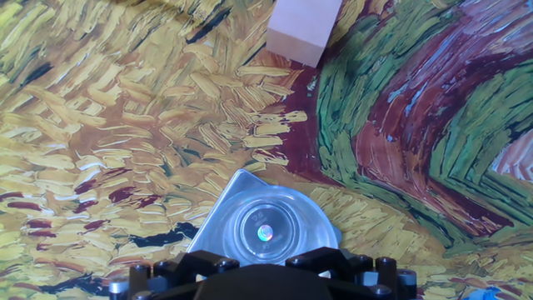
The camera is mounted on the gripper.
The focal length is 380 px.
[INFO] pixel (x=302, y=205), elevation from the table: 16 mm
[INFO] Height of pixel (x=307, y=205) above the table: 16 mm
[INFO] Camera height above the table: 401 mm
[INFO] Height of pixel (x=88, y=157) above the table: 0 mm
